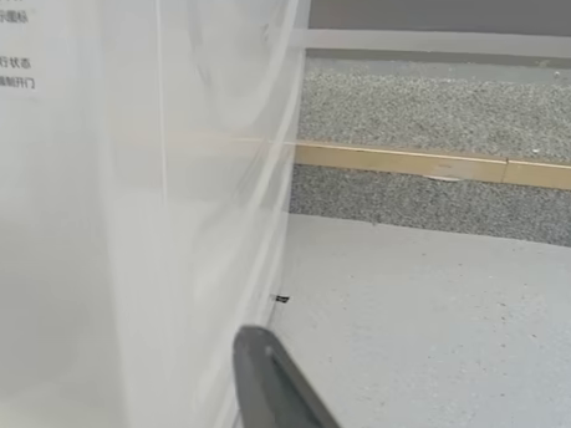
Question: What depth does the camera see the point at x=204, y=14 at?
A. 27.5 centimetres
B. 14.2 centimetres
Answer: A

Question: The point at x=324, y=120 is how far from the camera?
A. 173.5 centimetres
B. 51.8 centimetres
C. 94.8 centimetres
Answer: C

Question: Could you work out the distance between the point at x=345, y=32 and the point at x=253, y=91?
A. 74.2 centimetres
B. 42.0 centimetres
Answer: A

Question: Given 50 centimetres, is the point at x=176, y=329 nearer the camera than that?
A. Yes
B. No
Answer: A

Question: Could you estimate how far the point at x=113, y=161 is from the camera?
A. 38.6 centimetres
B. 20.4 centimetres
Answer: B

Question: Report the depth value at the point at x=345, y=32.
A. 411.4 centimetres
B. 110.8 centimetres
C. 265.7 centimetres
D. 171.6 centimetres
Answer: B

